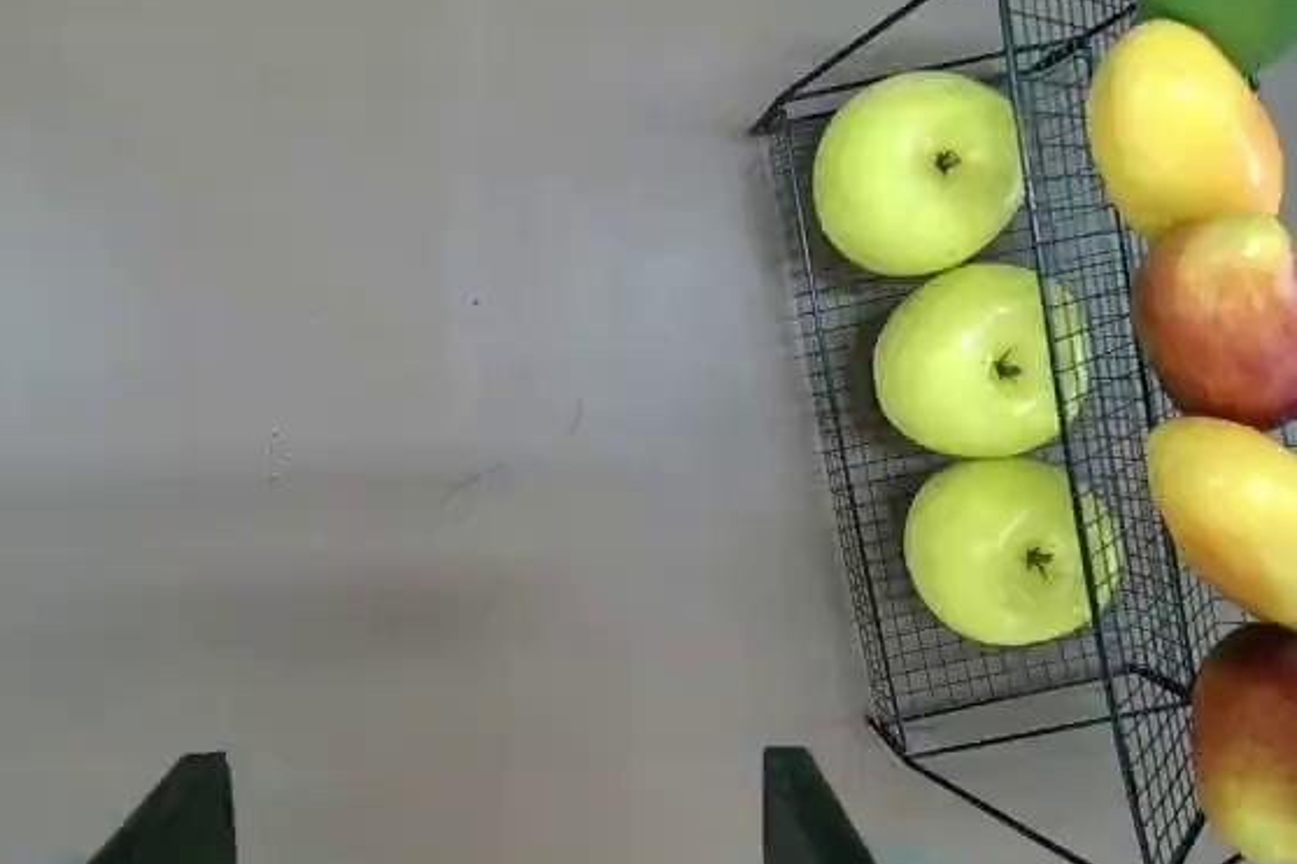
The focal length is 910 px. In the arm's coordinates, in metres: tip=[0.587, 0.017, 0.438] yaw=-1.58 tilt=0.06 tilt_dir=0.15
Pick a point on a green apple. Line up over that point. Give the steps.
Green apple: pixel (916, 178)
Where the gripper would land: (550, 485)
Gap right in the image: about 0.193 m
Gap up in the image: about 0.170 m
Image right, in the arm's axes = (cos(yaw), sin(yaw)) = (cos(-1.58), sin(-1.58)) = (-0.009, -1.000)
Image up, in the arm's axes = (-sin(yaw), cos(yaw)) = (1.000, -0.009)
Move = gap right * image right + gap up * image up = 0.193 * (-0.009, -1.000) + 0.170 * (1.000, -0.009) = (0.168, -0.195) m
Goal = tip + move = (0.587, 0.017) + (0.168, -0.195) = (0.755, -0.178) m
Distance to move = sqrt(0.168^2 + (-0.195)^2) = 0.257 m
Lined up before moving (within 0.02 m)? 0.257 >= 0.02, so no
